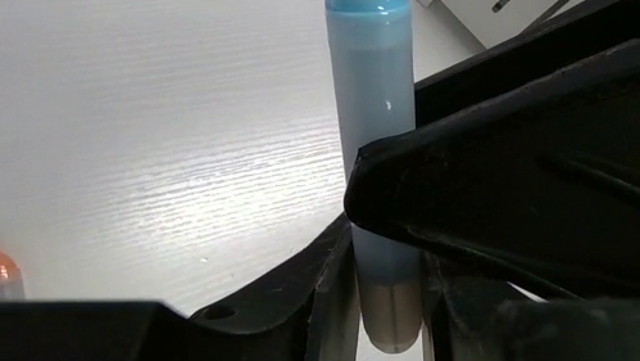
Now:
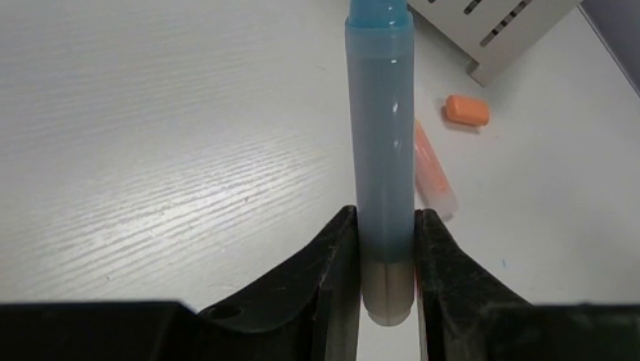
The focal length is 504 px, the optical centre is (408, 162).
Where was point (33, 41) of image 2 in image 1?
[106, 69]
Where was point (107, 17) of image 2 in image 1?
[178, 46]
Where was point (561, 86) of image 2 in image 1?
hidden
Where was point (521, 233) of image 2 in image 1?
hidden
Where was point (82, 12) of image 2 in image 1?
[156, 39]
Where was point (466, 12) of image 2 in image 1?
hidden
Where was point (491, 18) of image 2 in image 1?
hidden
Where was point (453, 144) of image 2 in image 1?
hidden
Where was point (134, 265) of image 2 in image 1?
hidden
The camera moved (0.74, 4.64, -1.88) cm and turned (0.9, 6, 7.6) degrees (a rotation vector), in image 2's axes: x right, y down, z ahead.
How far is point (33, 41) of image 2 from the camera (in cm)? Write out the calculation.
In image 1: (106, 69)
Lens distortion: small
Without the rotation = (106, 69) rotated by (-0.9, -6, -7.6) degrees = (20, 118)
Disparity in y = 118 - 41 = 77 px
Pixels from centre = 118 - 162 = -44 px
Depth = (focal length × move down - pixels from centre × move ahead) / disparity = (504 × 4.64 - (-44) × (-1.88)) / 77 = (2338.56 - 82.72) / 77 = 2255.84 / 77 = 29.3 cm
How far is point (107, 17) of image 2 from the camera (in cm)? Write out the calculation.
In image 1: (178, 46)
Lens distortion: small
Without the rotation = (178, 46) rotated by (-0.9, -6, -7.6) degrees = (98, 85)
Disparity in y = 85 - 17 = 68 px
Pixels from centre = 85 - 162 = -77 px
Depth = (focal length × move down - pixels from centre × move ahead) / disparity = (504 × 4.64 - (-77) × (-1.88)) / 68 = (2338.56 - 144.76) / 68 = 2193.8 / 68 = 32.3 cm
